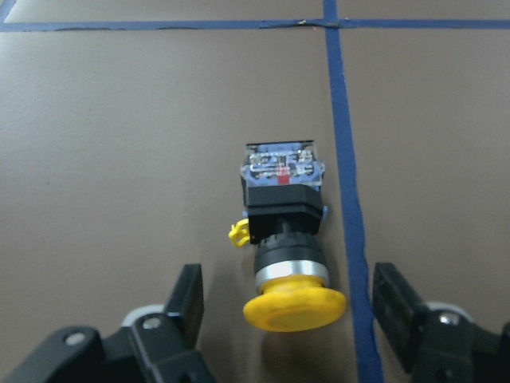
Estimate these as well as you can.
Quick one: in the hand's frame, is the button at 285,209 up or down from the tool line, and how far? 1.2 inches up
